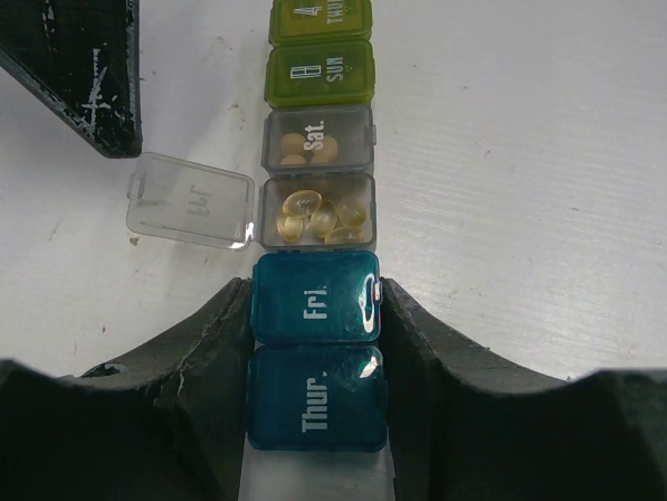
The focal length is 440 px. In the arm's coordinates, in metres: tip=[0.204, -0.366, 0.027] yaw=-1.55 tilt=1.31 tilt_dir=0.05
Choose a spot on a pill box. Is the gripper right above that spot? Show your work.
Pill box: at (315, 397)
Going straight down, the gripper lands at: (318, 290)
Error right in the picture ≈ 0.001 m
Error up in the picture ≈ -0.036 m
Picture right, in the arm's axes = (cos(yaw), sin(yaw)) = (cos(-1.55), sin(-1.55)) = (0.021, -1.000)
Picture up, in the arm's axes = (-sin(yaw), cos(yaw)) = (1.000, 0.021)
Move = error right × picture right + error up × picture up = 0.001 × (0.021, -1.000) + (-0.036) × (1.000, 0.021) = (-0.036, -0.002) m
Goal = tip + move = (0.204, -0.366) + (-0.036, -0.002) = (0.168, -0.368) m
Distance to move = √((-0.036)² + (-0.002)²) = 0.036 m
Lined up (within 0.02 m)? 0.036 ≥ 0.02, so no
